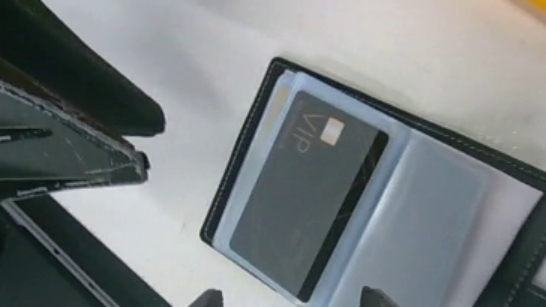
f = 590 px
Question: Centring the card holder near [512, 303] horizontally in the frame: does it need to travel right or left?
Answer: left

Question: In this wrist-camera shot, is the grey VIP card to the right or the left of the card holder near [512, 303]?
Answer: left

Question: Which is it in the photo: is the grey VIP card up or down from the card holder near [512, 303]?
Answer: up

